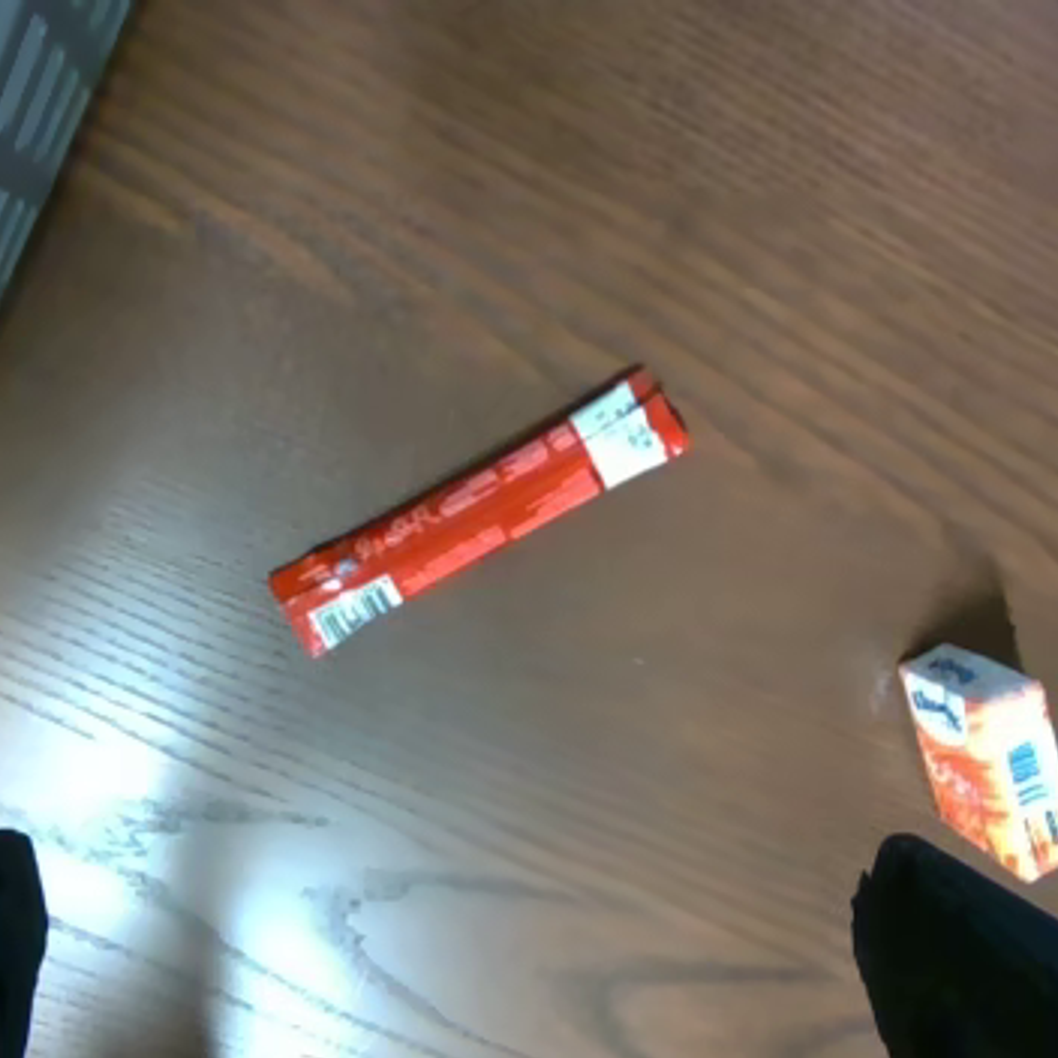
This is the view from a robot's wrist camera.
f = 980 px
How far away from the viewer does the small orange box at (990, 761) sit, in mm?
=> About 345 mm.
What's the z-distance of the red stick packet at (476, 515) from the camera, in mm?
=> About 350 mm.
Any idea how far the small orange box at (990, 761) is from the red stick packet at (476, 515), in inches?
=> About 8.0 in.
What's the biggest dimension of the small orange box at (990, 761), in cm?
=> About 8.8 cm.
